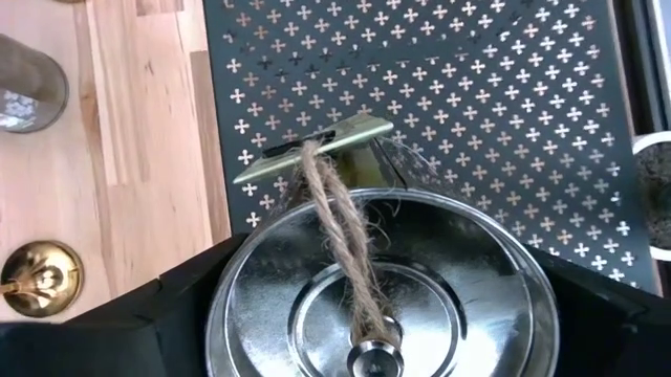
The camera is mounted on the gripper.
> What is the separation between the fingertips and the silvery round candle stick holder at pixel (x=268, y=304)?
0.041 m
